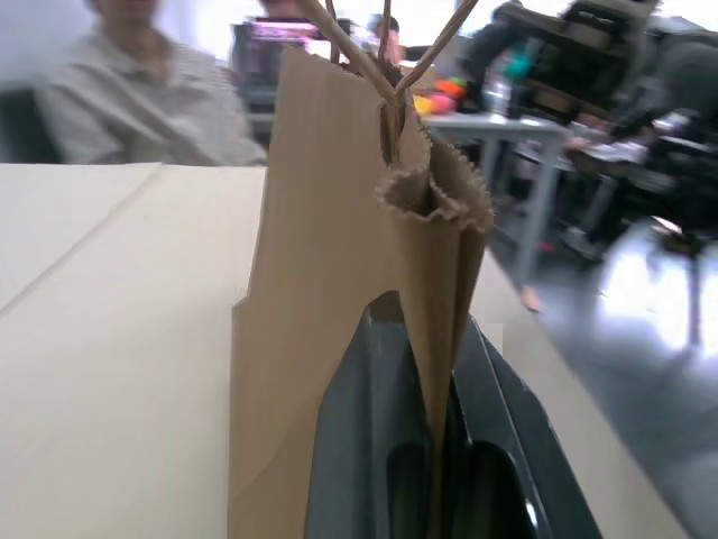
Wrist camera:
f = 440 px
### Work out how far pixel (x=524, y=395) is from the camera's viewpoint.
6.7 centimeters

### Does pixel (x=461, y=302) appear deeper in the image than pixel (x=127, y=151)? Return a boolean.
False

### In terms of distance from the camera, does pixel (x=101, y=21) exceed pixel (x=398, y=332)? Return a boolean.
True

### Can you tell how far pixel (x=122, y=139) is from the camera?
89.2 centimeters

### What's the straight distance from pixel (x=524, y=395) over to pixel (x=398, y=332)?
2.1 centimeters

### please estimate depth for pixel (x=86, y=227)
47.6 centimeters

